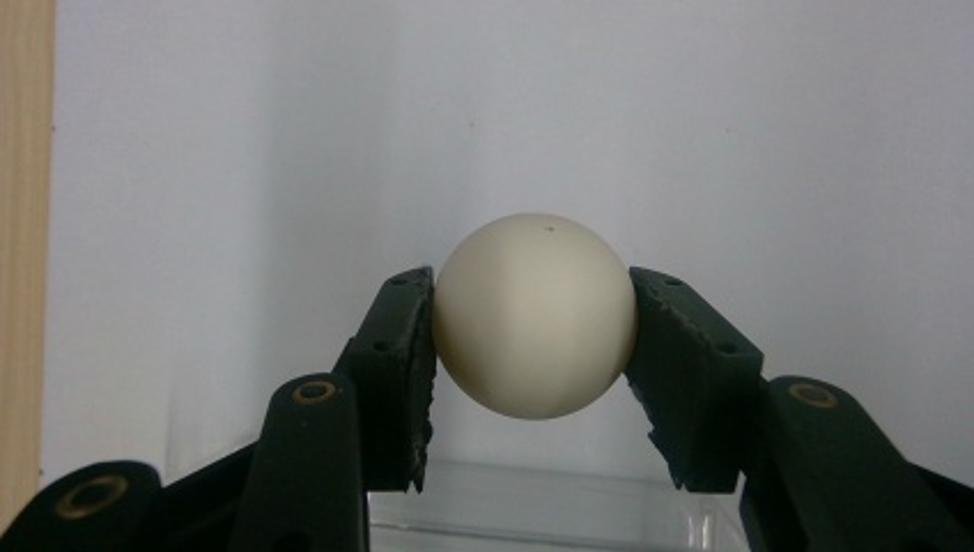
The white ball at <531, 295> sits 7.7cm from the camera.
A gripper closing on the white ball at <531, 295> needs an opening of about 3.4cm.
